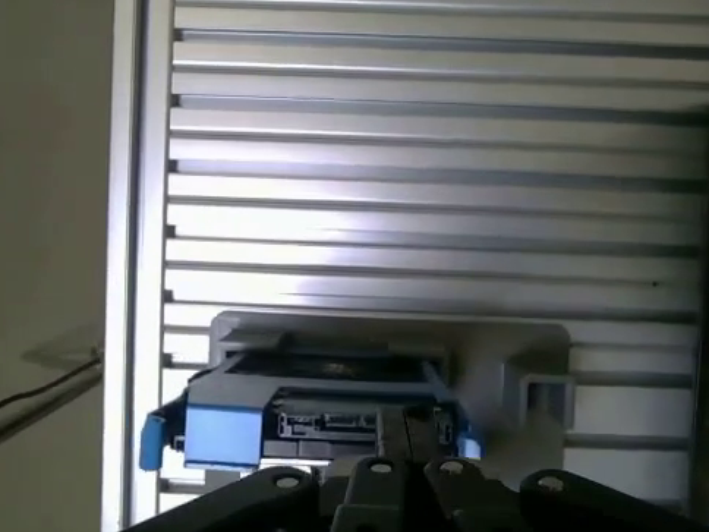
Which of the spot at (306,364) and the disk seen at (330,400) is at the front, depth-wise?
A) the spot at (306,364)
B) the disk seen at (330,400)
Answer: B
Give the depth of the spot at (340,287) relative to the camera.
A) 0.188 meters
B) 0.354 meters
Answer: B
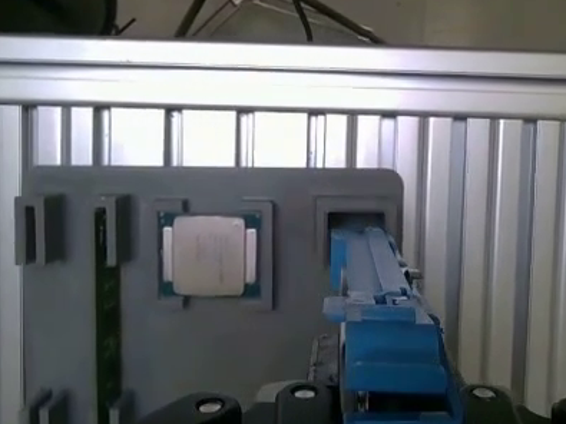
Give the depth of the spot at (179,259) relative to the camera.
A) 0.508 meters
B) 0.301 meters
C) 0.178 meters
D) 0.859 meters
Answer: B
